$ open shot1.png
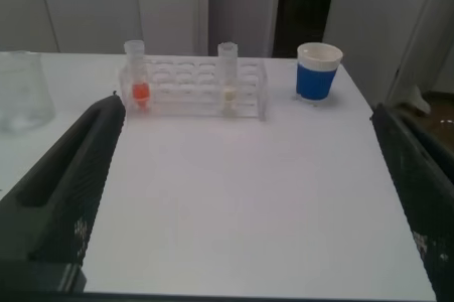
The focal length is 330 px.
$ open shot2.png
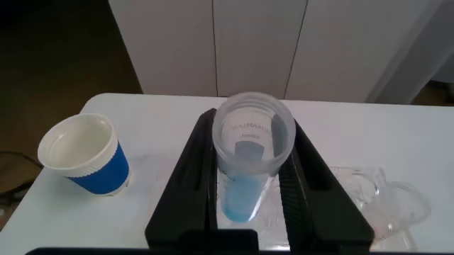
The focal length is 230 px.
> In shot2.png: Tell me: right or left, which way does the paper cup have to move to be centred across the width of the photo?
right
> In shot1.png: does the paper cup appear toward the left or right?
right
